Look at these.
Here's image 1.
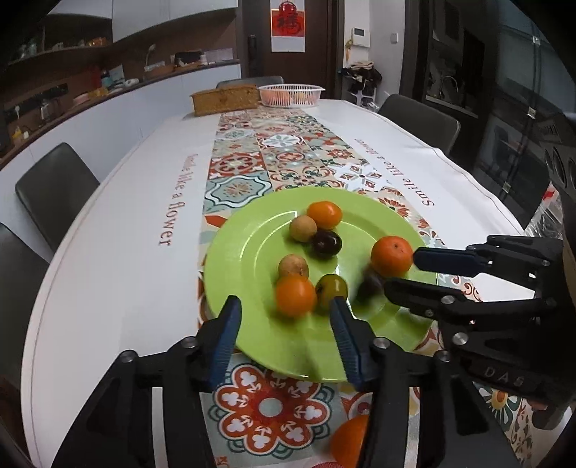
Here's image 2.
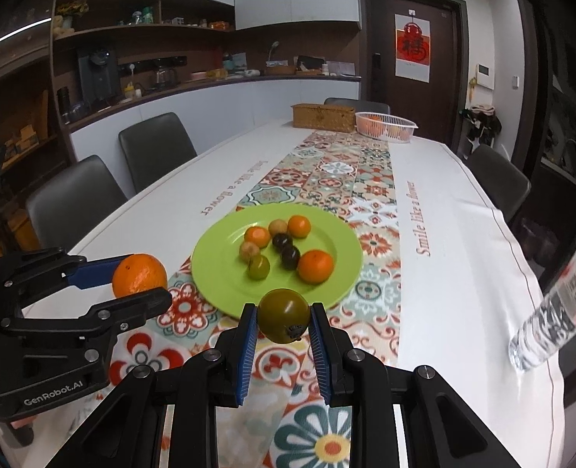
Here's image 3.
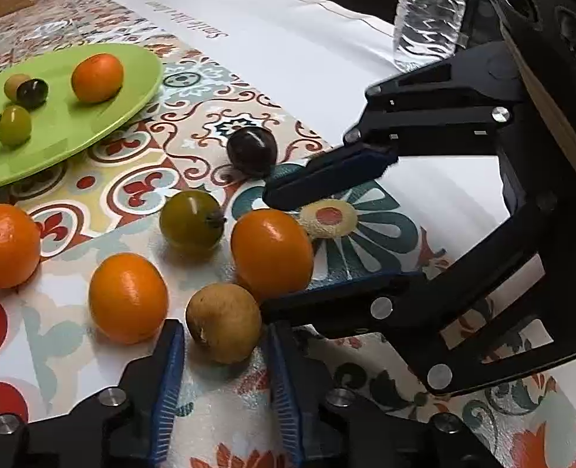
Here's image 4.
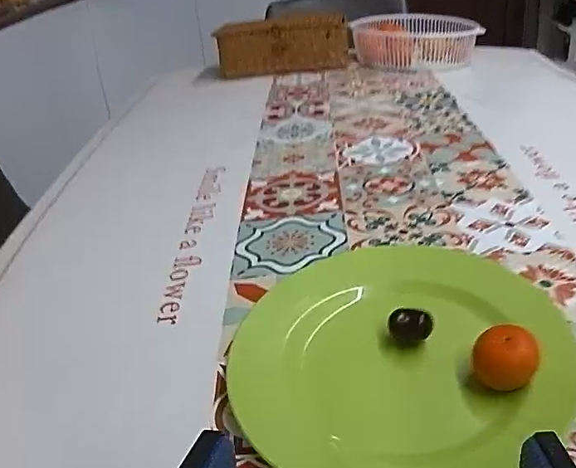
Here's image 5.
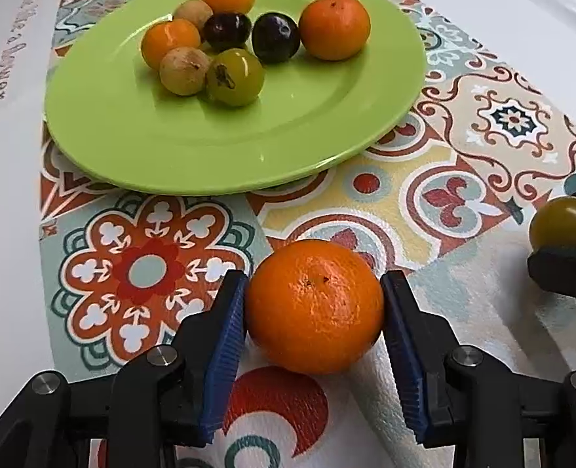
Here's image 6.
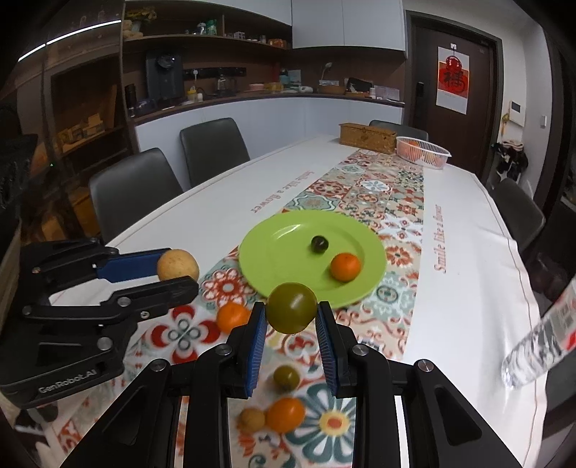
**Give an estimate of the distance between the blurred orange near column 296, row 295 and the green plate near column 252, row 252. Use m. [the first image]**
roughly 0.079 m

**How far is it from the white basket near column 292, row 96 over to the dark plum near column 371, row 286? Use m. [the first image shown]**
The distance is about 0.757 m.

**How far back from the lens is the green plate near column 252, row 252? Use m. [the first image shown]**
Maybe 0.212 m.

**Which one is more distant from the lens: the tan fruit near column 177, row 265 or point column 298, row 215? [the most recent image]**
Point column 298, row 215 is the more distant one.

